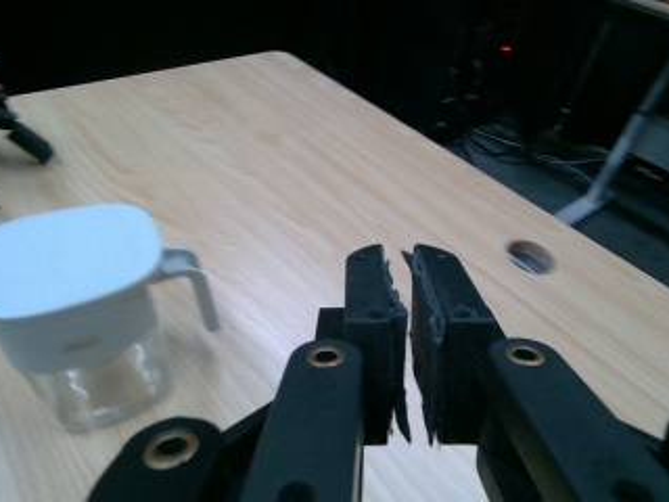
range the point at (465, 235) to the jug @ (70, 304): 14.3 inches.
